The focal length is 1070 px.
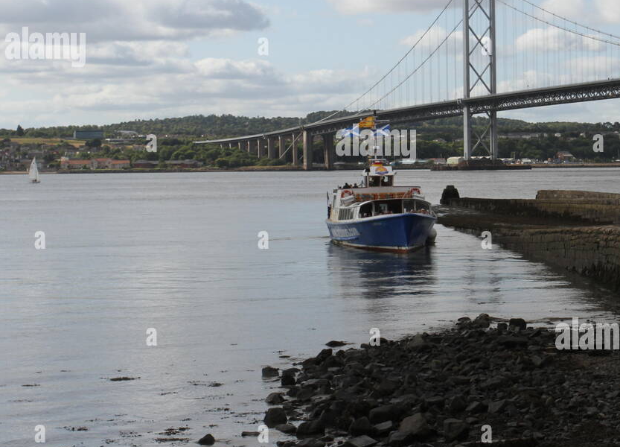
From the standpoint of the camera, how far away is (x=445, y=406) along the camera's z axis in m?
10.2

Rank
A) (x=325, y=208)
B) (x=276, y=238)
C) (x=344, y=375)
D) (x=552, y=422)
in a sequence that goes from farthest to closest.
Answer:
(x=325, y=208)
(x=276, y=238)
(x=344, y=375)
(x=552, y=422)

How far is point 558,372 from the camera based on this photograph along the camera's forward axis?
11799 mm

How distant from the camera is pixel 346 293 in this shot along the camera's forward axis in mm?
23703

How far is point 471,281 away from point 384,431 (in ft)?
51.1

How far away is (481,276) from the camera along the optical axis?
85.4 ft

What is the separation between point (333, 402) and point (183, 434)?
1521 millimetres

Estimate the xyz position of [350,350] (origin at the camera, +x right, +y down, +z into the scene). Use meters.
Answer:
(0.55, 1.72, 14.61)

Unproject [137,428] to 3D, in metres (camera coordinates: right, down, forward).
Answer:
(-1.76, 2.09, 11.22)

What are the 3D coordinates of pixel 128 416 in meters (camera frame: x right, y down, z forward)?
(-1.95, 2.08, 11.81)

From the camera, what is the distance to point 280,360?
14869 millimetres

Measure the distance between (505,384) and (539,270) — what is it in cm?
1658

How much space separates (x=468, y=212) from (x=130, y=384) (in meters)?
38.9

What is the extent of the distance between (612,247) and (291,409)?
13044mm

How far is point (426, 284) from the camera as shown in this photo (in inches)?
986

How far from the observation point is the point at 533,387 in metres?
10.8

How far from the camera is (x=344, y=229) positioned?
118 ft

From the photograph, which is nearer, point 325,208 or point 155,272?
point 155,272

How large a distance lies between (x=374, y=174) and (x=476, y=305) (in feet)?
48.0

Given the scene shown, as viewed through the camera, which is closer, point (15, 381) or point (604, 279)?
point (15, 381)

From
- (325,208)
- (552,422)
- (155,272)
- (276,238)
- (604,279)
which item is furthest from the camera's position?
(325,208)

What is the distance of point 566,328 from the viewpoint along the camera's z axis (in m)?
15.1

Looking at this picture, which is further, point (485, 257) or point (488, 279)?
point (485, 257)
